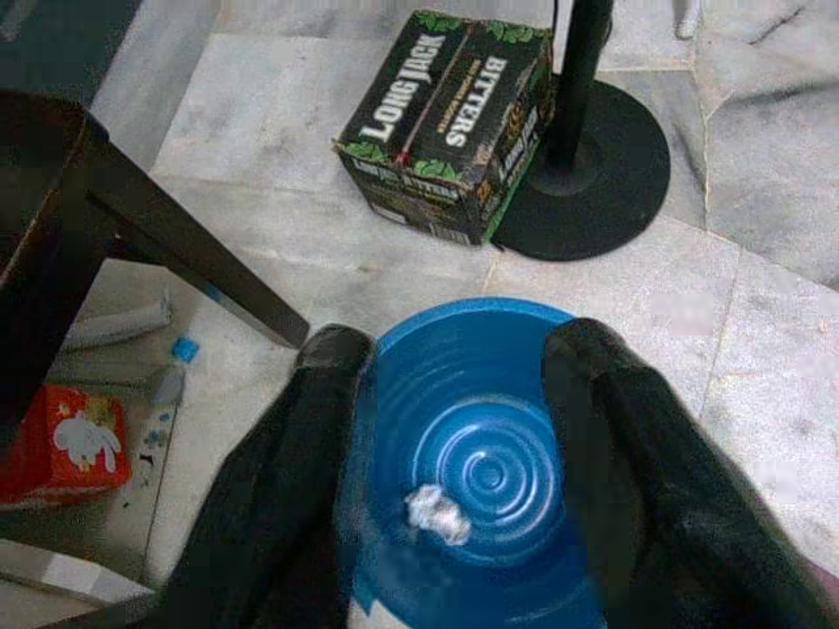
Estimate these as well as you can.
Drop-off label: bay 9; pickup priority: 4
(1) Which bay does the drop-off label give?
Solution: The drop-off label gives bay 9.
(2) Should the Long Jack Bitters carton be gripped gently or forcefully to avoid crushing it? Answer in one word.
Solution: Gently
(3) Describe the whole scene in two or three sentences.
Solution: Two dark gripper fingers reach down on either side of a round blue container with a crumpled white wad in it. Beyond it, a black and green Long Jack Bitters box sits on a pale marbled floor beside a round black base with a pole. On the left are a dark angled leg and a red packet with a white cartoon animal on it.
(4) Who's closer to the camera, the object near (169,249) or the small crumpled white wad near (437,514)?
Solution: the object near (169,249)
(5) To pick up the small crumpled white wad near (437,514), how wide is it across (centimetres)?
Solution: 4.2 cm
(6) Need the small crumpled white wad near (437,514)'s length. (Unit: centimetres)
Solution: 7.9 cm
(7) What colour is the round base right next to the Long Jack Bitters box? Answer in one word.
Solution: Black
